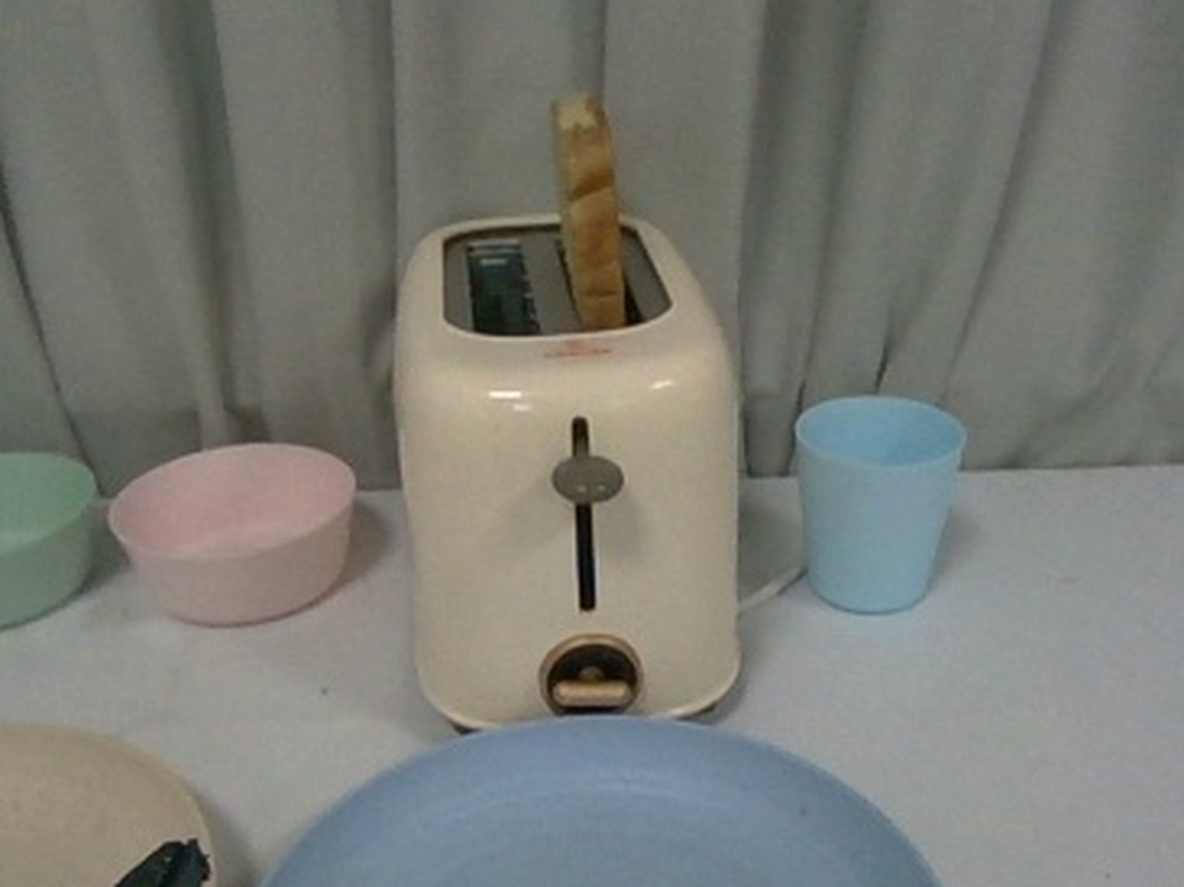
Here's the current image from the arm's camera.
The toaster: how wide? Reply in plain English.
Probably around 124 mm.
